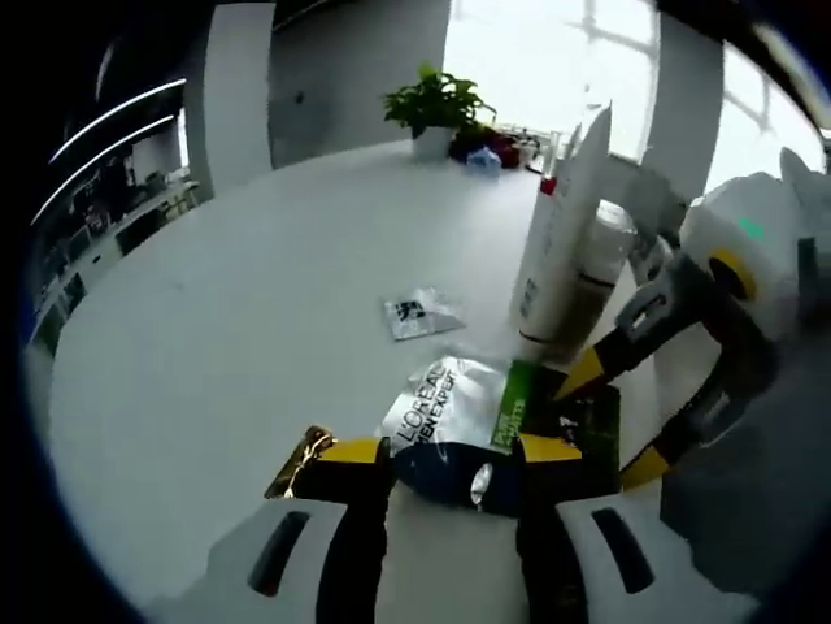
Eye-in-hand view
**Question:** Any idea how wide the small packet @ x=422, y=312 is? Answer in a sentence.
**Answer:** The small packet @ x=422, y=312 measures 6.1cm across.

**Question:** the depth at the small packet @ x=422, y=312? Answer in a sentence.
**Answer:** The camera sees the small packet @ x=422, y=312 at a depth of 24.6cm.

